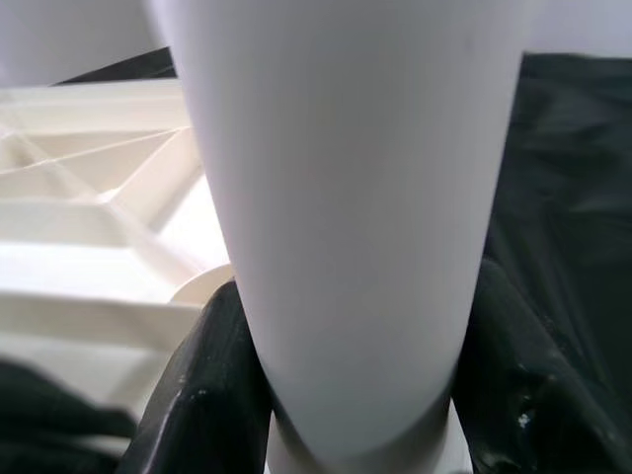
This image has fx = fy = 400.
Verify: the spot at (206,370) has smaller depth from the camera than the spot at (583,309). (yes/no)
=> yes
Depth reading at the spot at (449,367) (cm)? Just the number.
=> 6.1
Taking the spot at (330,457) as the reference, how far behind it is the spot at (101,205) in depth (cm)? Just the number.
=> 14.6
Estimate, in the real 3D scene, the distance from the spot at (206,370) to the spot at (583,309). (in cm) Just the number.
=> 15.0
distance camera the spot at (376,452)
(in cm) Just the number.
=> 6.3
